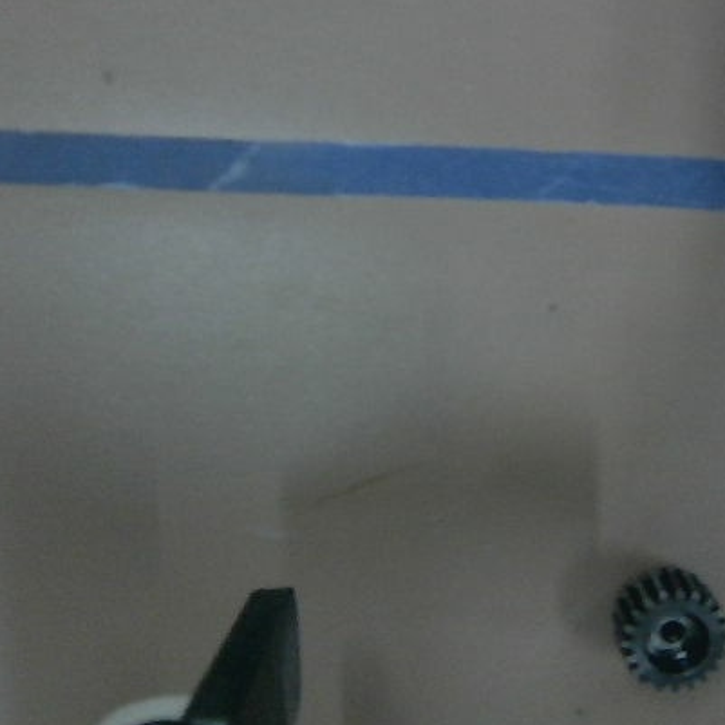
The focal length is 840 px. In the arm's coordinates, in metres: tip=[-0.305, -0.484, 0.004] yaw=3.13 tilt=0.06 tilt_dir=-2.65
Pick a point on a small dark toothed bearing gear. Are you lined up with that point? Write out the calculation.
Small dark toothed bearing gear: pixel (668, 615)
Where the gripper would land: (539, 573)
Offset right in the picture: about 0.025 m
Offset up in the picture: about -0.007 m
Picture right, in the arm's axes = (cos(yaw), sin(yaw)) = (cos(3.13), sin(3.13)) = (-1.000, 0.012)
Picture up, in the arm's axes = (-sin(yaw), cos(yaw)) = (-0.012, -1.000)
Move = offset right * picture right + offset up * picture up = 0.025 * (-1.000, 0.012) + (-0.007) * (-0.012, -1.000) = (-0.025, 0.007) m
New position = tip + move = (-0.305, -0.484) + (-0.025, 0.007) = (-0.330, -0.477) m
Distance to move = sqrt((-0.025)^2 + 0.007^2) = 0.026 m
Lined up (within 0.02 m)? 0.026 >= 0.02, so no
